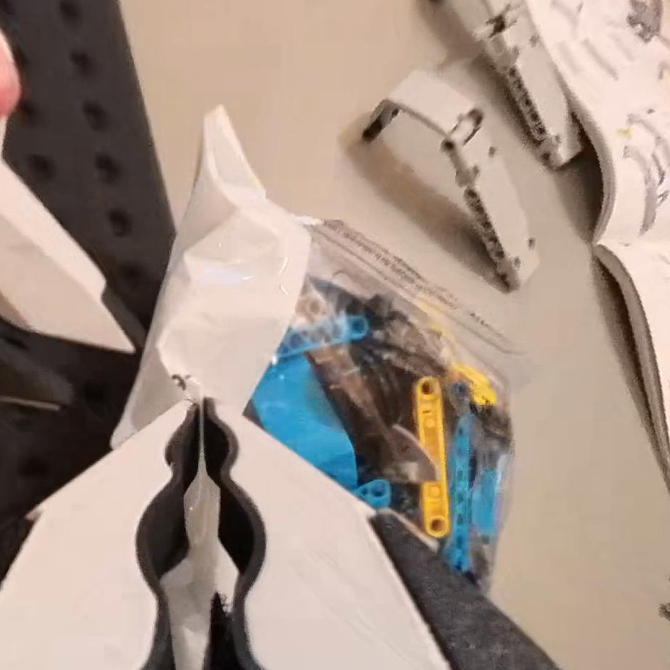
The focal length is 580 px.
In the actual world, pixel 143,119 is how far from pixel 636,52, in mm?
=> 315
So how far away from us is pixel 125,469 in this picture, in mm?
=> 98
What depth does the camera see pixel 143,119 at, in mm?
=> 237
